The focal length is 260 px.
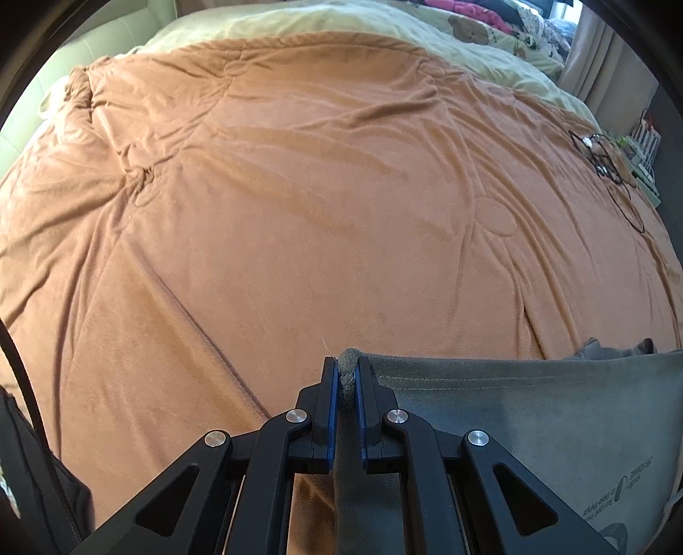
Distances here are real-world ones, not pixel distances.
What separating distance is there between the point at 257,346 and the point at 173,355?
0.207ft

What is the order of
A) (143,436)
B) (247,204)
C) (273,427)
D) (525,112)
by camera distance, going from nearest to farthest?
1. (273,427)
2. (143,436)
3. (247,204)
4. (525,112)

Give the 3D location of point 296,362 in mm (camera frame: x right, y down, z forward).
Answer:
(-28, 42, 156)

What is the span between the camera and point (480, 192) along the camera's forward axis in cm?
23.2

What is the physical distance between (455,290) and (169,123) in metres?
0.48

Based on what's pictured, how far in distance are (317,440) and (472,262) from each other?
0.18 metres

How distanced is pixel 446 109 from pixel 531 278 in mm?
300

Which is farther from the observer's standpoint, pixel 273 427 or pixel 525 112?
pixel 525 112

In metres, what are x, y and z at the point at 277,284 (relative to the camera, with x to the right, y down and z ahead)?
(-0.045, -0.007, 0.180)

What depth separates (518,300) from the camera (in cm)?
18.1

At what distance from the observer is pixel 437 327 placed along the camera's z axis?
17.0cm

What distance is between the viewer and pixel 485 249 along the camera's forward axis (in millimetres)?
201

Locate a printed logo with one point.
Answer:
(615,495)

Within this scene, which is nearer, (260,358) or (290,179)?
(260,358)

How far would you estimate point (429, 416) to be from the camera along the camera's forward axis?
13.0 cm

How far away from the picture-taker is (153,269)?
0.18m

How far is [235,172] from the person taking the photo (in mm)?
233

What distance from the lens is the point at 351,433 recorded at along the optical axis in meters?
0.12
